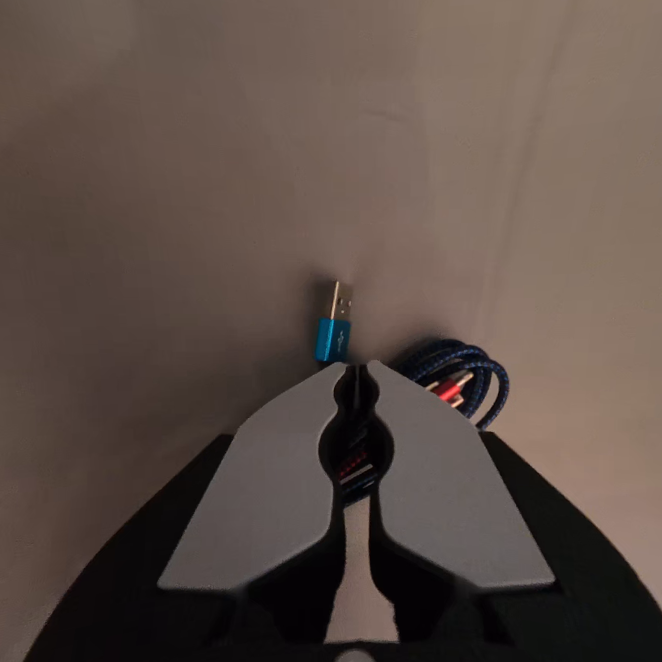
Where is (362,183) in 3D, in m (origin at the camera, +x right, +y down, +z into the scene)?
(0.013, -0.050, 0.155)

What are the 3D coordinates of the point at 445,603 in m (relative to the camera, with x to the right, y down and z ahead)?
(0.019, 0.044, 0.059)

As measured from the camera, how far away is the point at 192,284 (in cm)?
14.9

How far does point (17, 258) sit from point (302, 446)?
0.12 meters

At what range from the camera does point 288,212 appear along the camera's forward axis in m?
0.15

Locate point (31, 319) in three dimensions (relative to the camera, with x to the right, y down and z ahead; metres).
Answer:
(-0.097, -0.002, 0.145)

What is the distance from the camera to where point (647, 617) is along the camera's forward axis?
0.05 meters

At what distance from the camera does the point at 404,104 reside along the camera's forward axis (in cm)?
15.7

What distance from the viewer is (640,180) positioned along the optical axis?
0.535ft

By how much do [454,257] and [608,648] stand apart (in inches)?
5.11

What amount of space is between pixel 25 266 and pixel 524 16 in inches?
7.61

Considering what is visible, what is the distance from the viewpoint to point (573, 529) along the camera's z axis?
65 mm

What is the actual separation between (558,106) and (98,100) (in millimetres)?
160

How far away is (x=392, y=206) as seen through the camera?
15.5cm

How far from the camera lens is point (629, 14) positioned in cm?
16.5

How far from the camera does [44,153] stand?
148 millimetres
